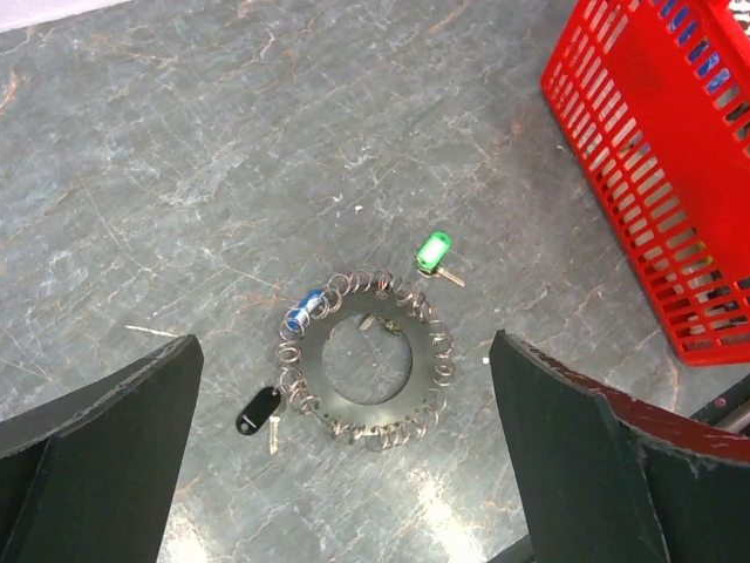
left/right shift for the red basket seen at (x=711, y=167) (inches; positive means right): 12.1
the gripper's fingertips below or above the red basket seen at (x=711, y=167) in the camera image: below
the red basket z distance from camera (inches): 16.7
